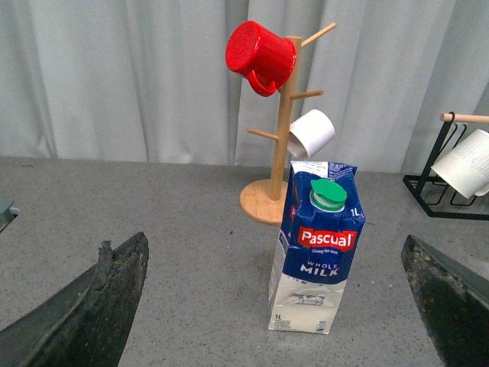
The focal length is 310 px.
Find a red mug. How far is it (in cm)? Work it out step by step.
Location: (262, 56)
Edge pixels: (227, 42), (290, 75)
Size in pixels = sqrt((290 - 227)^2 + (75 - 42)^2) = 71 px
Real size: about 9.5 cm
Distance from the camera = focal length * real size / size in pixels = 310 * 9.5 / 71 = 41.5 cm
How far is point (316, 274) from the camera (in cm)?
29.2
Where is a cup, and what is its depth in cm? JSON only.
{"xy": [464, 167], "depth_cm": 51.5}
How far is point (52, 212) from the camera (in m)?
0.532
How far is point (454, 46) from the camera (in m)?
0.584
